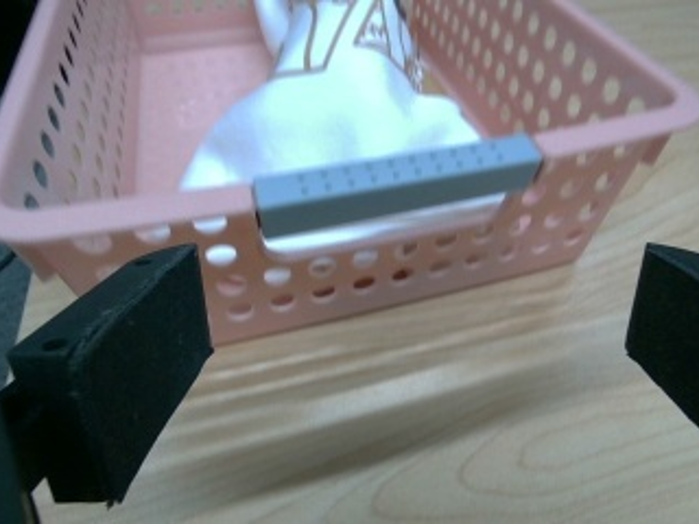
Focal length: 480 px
### distance camera the spot at <178, 182>
I need it in mm. Return JSON.
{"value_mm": 247}

### The basket wall at <354, 271> nearer to the lens than the grey handle strip at <398, 184>? Return JSON.
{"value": false}

### the depth at the spot at <461, 46> (mm)? Return JSON.
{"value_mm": 281}

### I'm wondering how far the spot at <234, 236> is from the spot at <276, 302>. I need it in mm. Return JSON.
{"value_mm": 46}

